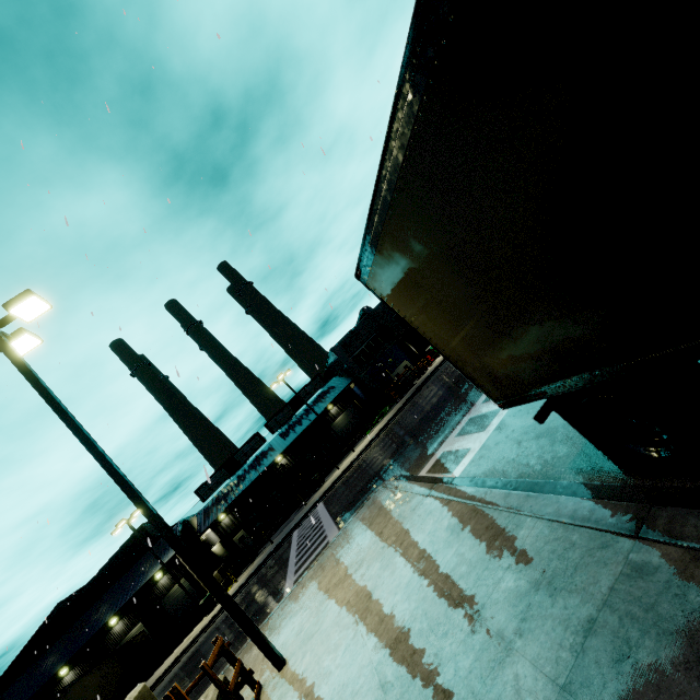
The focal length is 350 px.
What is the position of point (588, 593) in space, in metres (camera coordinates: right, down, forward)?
(1.92, 1.96, 2.81)

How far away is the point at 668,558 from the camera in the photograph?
2521 millimetres

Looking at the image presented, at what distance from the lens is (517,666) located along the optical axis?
2828 mm

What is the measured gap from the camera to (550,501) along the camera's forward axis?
4.04 m

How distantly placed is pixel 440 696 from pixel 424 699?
221 millimetres

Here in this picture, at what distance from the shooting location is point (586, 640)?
8.36ft

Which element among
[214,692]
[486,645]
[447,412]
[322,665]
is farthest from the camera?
[447,412]

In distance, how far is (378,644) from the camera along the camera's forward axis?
4699 millimetres

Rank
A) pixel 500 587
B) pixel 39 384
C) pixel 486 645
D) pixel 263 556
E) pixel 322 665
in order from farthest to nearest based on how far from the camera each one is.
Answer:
1. pixel 263 556
2. pixel 39 384
3. pixel 322 665
4. pixel 500 587
5. pixel 486 645

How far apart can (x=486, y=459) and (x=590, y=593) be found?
14.9 feet

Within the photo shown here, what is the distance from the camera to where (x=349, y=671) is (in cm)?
479

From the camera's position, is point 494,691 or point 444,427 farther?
point 444,427

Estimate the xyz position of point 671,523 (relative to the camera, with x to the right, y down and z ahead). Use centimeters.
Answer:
(246, 133, 268)

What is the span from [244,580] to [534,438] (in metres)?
25.9

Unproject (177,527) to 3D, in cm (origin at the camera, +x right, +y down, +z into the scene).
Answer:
(-1736, 1792, 3528)

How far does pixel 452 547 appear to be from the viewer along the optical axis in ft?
16.7

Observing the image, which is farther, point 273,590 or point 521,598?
point 273,590

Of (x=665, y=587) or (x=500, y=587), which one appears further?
(x=500, y=587)

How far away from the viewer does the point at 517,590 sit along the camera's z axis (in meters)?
3.45

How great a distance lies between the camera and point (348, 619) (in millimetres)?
6066

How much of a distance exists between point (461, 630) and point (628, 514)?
2053mm

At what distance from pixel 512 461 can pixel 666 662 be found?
432 centimetres

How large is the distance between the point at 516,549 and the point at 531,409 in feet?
13.4
